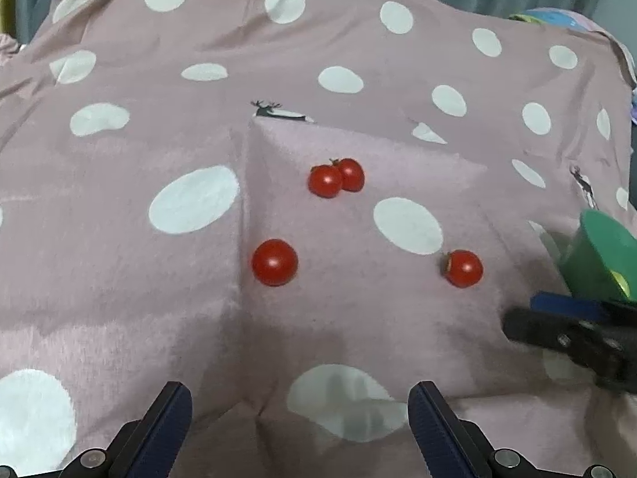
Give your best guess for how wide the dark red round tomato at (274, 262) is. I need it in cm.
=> 2.9 cm
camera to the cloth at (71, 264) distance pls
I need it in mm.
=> 198 mm
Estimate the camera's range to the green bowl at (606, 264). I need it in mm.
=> 208 mm
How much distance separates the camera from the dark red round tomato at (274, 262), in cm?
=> 21.8 cm
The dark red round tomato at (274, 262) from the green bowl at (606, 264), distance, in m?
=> 0.260 m
